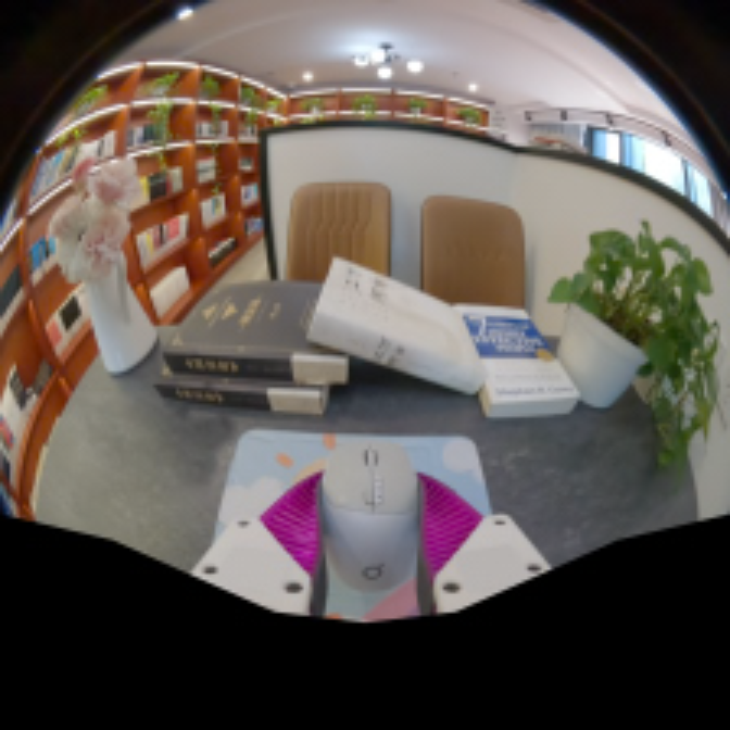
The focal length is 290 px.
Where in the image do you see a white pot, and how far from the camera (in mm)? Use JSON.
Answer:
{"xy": [601, 356], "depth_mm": 265}

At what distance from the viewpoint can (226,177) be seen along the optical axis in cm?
217.9

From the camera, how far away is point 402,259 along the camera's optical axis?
1.255m

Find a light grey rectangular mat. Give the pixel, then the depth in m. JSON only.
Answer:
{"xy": [268, 470], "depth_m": 0.256}

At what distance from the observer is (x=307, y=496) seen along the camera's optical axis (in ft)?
0.387

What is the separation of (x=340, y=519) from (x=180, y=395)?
0.301m

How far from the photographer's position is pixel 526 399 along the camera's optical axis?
293 millimetres

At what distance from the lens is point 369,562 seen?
0.378 feet

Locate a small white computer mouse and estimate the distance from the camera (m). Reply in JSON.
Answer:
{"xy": [369, 500], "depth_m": 0.117}

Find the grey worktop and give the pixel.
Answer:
(131,490)

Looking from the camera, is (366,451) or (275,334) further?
(275,334)

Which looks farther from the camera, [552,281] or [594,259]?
[552,281]

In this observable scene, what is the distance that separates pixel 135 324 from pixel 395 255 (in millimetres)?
1124

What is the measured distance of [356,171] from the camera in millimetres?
1006

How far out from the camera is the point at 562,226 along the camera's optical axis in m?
0.713

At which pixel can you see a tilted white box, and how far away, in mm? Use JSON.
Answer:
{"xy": [399, 324], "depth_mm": 311}

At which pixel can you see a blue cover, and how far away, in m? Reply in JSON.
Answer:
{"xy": [510, 337], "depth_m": 0.382}

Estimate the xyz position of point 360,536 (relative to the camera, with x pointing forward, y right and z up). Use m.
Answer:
(0.111, -0.002, -0.077)

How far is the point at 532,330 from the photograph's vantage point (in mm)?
397

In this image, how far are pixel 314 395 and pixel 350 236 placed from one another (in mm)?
939

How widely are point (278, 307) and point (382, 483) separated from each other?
28.9 centimetres

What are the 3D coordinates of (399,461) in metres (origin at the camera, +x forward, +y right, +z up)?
(0.139, 0.017, -0.049)

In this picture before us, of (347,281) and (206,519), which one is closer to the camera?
(206,519)
